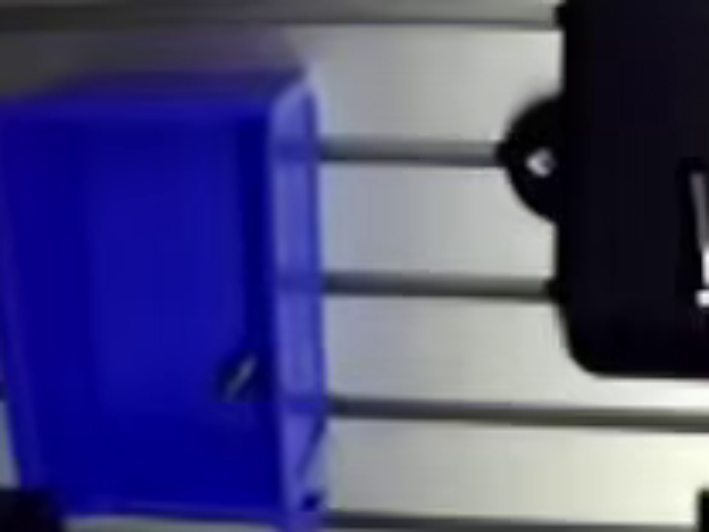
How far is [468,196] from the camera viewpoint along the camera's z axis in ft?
1.525

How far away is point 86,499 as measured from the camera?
48.4 cm

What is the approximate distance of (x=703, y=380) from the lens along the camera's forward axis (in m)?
0.451

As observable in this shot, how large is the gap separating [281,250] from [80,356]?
0.378 ft

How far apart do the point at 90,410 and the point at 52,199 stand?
8.7 centimetres

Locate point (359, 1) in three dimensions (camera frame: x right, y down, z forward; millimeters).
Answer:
(0, -92, 454)

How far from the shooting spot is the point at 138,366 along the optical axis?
507mm

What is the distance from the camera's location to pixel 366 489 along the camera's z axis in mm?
509

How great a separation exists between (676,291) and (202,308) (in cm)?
17.6

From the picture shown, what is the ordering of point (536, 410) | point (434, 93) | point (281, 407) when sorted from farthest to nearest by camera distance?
1. point (536, 410)
2. point (434, 93)
3. point (281, 407)

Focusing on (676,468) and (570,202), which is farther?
(676,468)

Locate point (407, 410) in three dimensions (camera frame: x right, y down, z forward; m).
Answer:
(0.020, 0.055, 0.500)

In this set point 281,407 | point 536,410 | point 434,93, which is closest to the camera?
point 281,407

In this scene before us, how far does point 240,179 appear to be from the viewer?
0.474 metres

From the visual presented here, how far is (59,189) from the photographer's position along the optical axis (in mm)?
467

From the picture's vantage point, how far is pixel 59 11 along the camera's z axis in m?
0.476

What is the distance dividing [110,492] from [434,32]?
0.682 ft

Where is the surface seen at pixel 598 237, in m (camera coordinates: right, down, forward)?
(0.086, -0.010, 0.456)

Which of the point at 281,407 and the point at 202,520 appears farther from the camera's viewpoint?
the point at 202,520

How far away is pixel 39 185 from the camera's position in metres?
0.450
